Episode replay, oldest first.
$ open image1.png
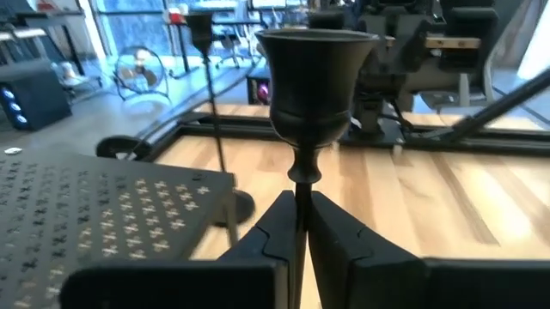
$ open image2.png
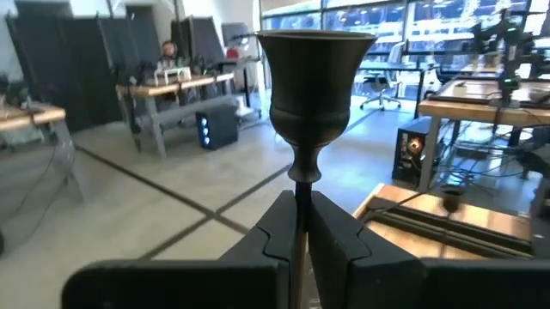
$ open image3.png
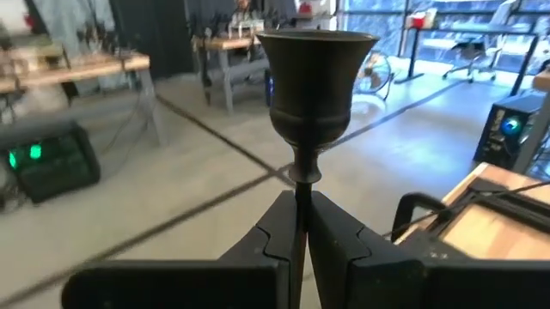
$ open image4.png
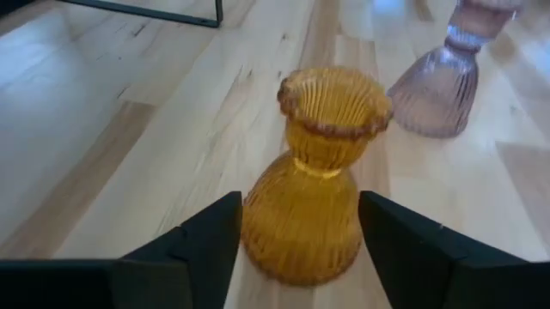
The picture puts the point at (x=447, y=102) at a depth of 21.5 centimeters.
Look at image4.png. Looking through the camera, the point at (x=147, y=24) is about 31.8 centimeters away.
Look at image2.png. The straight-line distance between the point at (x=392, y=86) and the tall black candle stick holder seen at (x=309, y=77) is 532.3 centimeters.
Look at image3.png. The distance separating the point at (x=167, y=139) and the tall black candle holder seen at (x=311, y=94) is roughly 333.5 centimeters.
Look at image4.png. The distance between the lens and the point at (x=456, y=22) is 18.9 centimeters.
